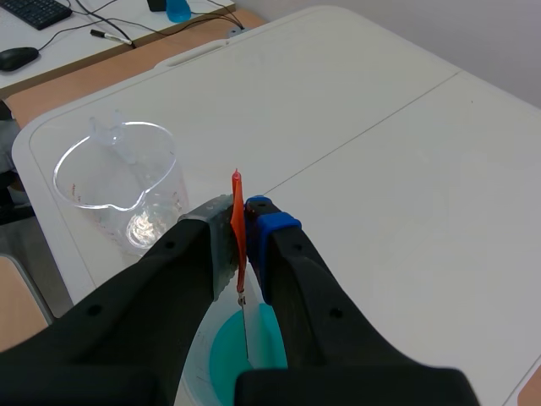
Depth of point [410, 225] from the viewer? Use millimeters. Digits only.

327

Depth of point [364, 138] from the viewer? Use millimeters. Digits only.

392

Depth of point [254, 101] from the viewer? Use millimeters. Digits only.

430

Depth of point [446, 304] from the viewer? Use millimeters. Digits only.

283

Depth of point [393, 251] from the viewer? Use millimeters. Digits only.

311

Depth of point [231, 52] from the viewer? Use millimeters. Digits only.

487

